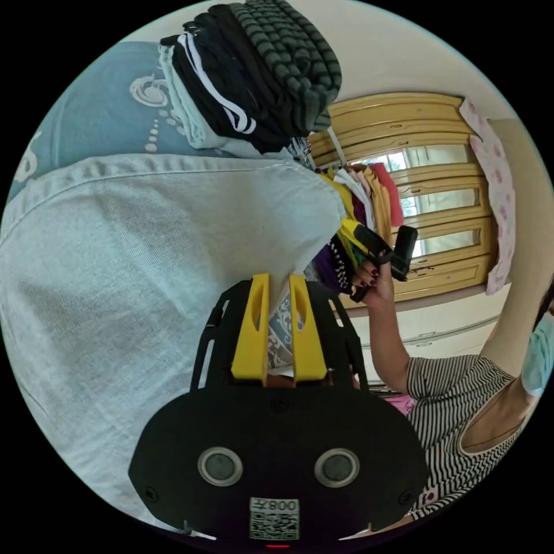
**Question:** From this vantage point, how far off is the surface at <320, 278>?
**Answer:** 53.6cm

